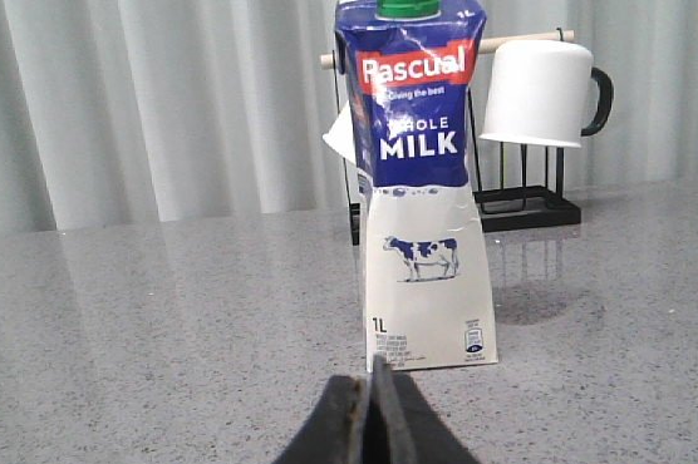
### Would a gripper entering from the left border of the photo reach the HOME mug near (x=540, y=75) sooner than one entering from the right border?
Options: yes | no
no

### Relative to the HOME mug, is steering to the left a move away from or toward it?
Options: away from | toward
away from

